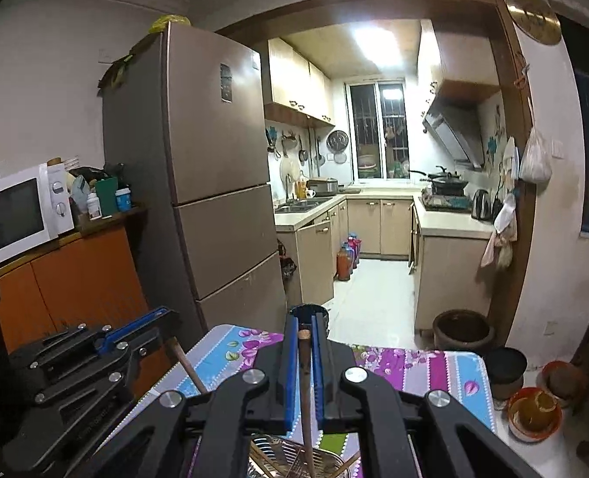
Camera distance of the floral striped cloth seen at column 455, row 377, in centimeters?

45.9 centimeters

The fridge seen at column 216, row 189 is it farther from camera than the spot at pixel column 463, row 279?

no

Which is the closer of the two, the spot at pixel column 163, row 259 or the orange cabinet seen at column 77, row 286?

the orange cabinet seen at column 77, row 286

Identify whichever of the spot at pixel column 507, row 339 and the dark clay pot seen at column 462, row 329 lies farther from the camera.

the dark clay pot seen at column 462, row 329

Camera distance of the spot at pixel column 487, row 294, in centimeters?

134.0 centimeters

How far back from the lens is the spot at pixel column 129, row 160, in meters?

0.916 meters

